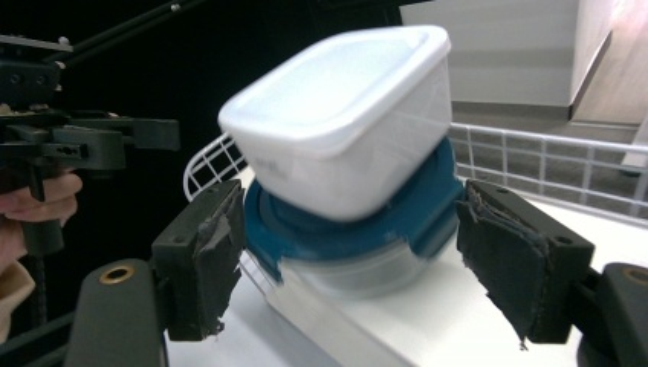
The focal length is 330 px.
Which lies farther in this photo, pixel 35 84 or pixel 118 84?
pixel 118 84

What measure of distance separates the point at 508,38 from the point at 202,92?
113.4 centimetres

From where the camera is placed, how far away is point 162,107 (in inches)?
44.99

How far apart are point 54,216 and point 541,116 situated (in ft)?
4.90

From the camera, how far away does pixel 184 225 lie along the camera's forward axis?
75 millimetres

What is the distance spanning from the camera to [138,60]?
1051mm

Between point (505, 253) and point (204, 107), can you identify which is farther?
point (204, 107)

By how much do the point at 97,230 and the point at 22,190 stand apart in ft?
3.15

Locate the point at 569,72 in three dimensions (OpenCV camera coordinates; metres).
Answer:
(0.847, -0.381, 1.134)

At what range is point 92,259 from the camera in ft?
3.61

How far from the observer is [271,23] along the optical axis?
4.619ft

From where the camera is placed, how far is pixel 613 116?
1.16 meters

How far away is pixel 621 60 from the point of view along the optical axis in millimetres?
1372

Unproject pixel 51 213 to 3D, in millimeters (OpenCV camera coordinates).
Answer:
(-245, 27, 297)

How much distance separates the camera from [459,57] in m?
1.37

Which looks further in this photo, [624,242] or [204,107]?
[204,107]

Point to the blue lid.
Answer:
(344, 222)

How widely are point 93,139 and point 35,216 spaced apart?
0.15 meters
